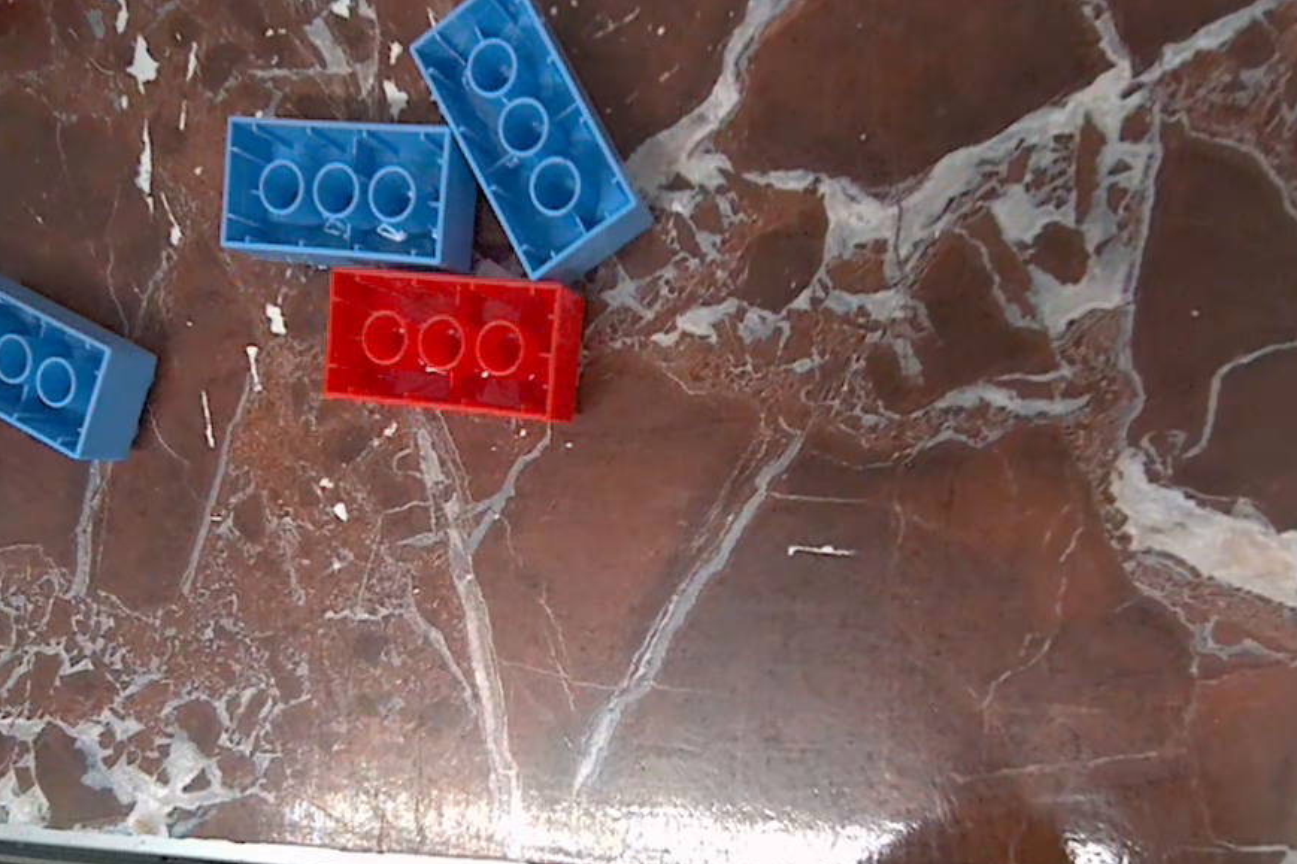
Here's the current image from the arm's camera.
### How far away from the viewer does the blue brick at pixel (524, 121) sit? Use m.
Estimated at 0.254 m.

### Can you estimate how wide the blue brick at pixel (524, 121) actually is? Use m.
0.034 m, roughly.

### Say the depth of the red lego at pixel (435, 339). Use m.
That's 0.262 m.

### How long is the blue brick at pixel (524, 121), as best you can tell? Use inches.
Best guess, 2.7 in.

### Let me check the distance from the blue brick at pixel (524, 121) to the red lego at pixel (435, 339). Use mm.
56 mm

